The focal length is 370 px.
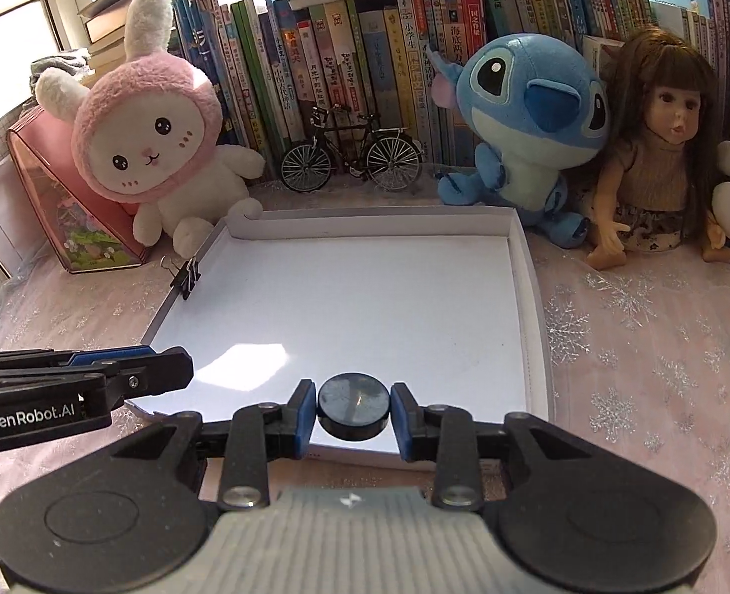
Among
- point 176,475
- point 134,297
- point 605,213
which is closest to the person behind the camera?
point 176,475

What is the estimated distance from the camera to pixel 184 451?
2.68 inches

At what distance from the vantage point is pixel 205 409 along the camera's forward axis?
0.835 ft

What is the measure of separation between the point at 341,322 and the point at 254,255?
5.52 inches

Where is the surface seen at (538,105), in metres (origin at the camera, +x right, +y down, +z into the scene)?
(0.139, -0.152, 0.244)

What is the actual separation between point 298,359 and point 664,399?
0.935 ft

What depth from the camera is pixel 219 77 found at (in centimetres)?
36.9

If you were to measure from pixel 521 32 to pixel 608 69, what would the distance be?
5.11 inches

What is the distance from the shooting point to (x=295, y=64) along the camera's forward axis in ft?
1.238

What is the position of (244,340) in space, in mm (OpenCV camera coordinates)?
(-100, 36, 296)

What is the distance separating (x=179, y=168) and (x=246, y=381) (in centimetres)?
22.9

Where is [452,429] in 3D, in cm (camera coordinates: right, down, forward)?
(2.1, 3.2, 8.4)

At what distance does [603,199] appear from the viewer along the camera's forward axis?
11.60 inches

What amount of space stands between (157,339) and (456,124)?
0.404 m

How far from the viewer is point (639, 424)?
7.71 inches

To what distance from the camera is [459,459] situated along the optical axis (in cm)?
7.0

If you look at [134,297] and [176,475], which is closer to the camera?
[176,475]

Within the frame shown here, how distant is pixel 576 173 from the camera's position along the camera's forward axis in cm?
31.9

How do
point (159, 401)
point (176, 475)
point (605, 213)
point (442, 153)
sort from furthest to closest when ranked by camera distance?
point (442, 153) → point (605, 213) → point (159, 401) → point (176, 475)

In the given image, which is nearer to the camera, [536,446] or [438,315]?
[536,446]

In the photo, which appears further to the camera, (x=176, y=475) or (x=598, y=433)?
(x=598, y=433)

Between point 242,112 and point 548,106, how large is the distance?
354 millimetres

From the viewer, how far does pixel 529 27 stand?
0.322 m
